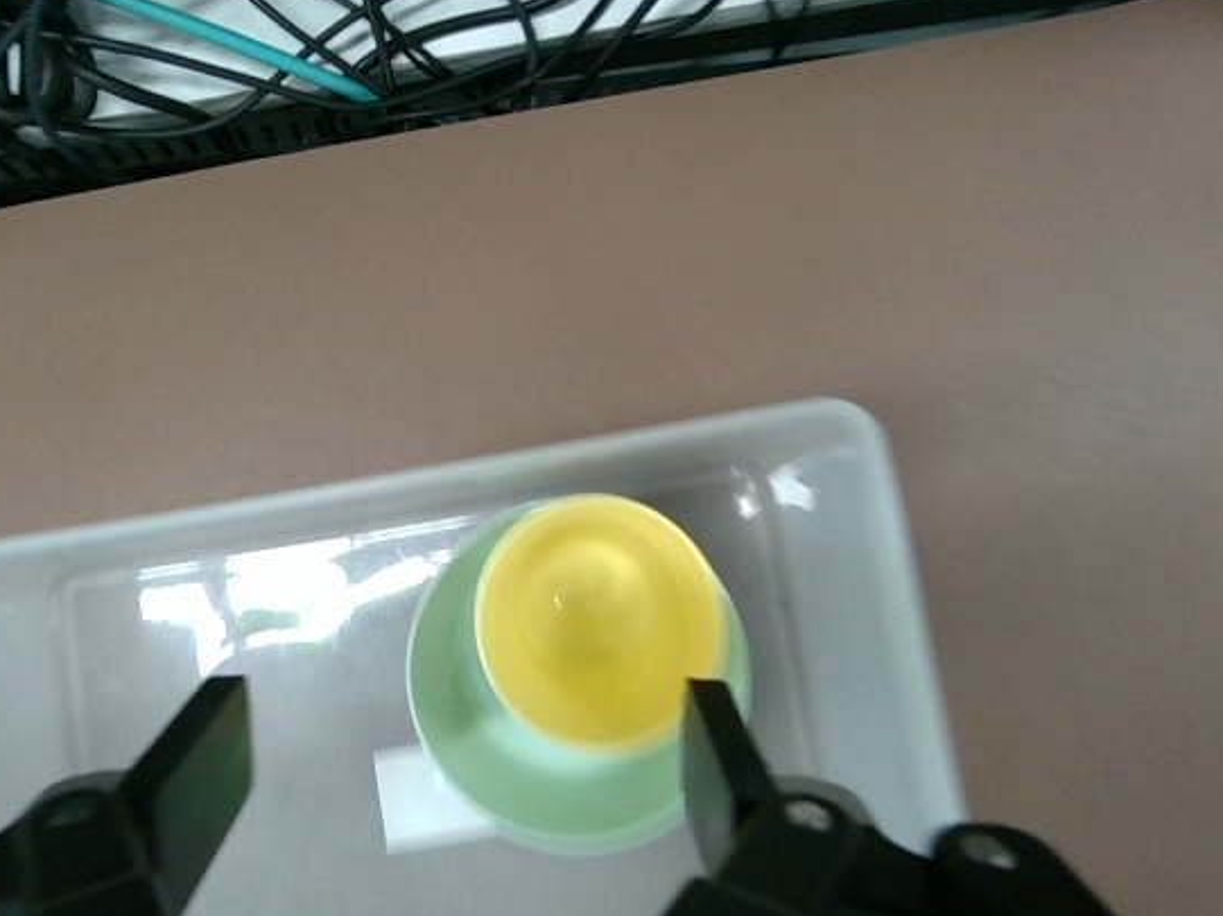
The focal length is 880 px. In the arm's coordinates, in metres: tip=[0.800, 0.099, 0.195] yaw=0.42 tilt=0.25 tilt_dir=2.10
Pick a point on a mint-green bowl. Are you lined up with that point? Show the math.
Mint-green bowl: pixel (566, 799)
Spot straight below the gripper: (495, 677)
Error right in the image: about 0.019 m
Error up in the image: about -0.045 m
Image right, in the arm's axes = (cos(yaw), sin(yaw)) = (cos(0.42), sin(0.42)) = (0.913, 0.408)
Image up, in the arm's axes = (-sin(yaw), cos(yaw)) = (-0.408, 0.913)
Move = error right * image right + error up * image up = 0.019 * (0.913, 0.408) + (-0.045) * (-0.408, 0.913) = (0.036, -0.033) m
New position = tip + move = (0.800, 0.099) + (0.036, -0.033) = (0.836, 0.066) m
Length of the move = sqrt(0.036^2 + (-0.033)^2) = 0.049 m
Lined up (within 0.02 m)? 0.049 >= 0.02, so no
